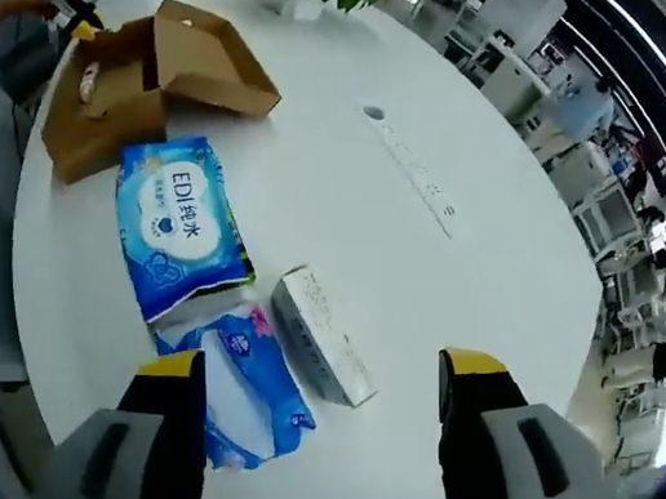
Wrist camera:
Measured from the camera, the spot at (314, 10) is 52.7 cm away.
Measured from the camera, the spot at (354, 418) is 23.4 cm away.
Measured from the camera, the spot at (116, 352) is 18.4 cm away.
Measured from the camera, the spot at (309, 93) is 40.1 cm away.
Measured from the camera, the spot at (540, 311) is 38.0 cm away.
